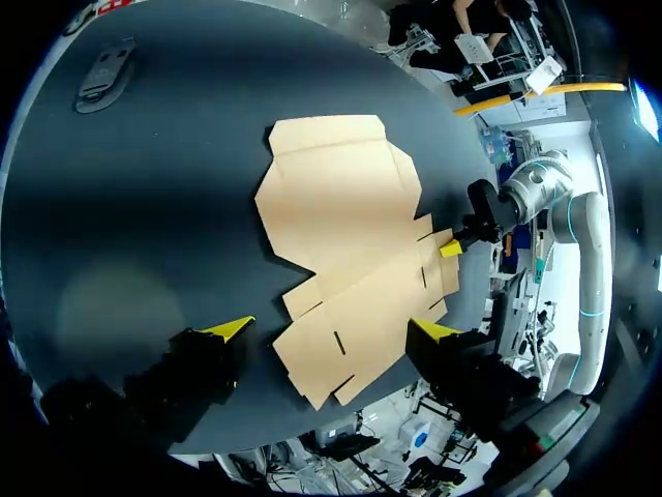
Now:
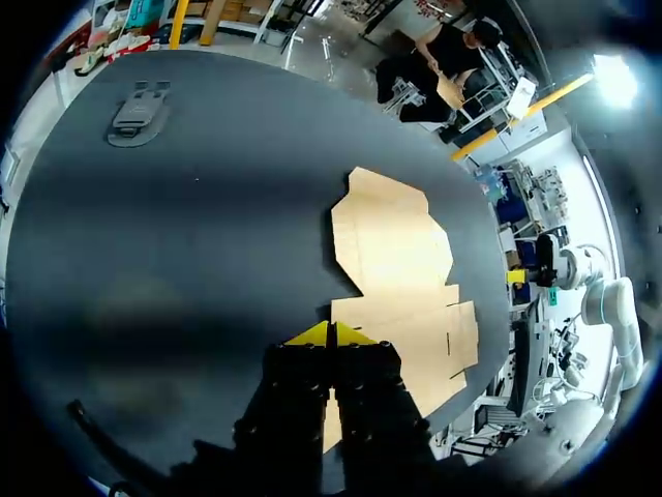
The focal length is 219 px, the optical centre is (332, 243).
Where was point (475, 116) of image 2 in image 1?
[492, 78]
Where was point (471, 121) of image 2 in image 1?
[487, 81]
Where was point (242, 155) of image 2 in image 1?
[201, 106]
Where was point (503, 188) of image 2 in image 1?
[508, 154]
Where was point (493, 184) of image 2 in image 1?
[500, 148]
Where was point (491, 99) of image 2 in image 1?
[513, 67]
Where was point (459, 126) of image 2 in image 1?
[474, 83]
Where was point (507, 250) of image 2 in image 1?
hidden
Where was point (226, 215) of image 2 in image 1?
[179, 171]
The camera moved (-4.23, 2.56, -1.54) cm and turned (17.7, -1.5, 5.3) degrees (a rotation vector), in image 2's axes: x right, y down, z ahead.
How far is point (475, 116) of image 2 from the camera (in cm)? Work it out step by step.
Match in image 1: (492, 78)
Lens distortion: too large to triangulate
Depth ≈ 250.7 cm
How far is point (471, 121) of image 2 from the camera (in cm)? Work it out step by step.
Match in image 1: (487, 81)
Lens distortion: too large to triangulate
Depth ≈ 252.4 cm
